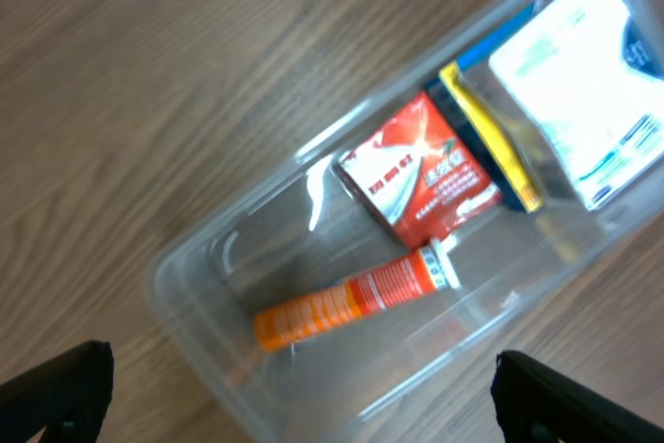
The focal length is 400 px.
> would 0.4 m of forward travel leave the gripper short of the container at pixel (295, 235)
no
